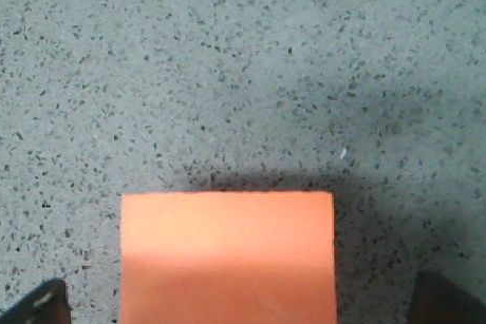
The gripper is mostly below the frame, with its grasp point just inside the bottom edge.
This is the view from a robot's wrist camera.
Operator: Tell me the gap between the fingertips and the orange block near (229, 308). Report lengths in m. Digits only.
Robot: 0.025
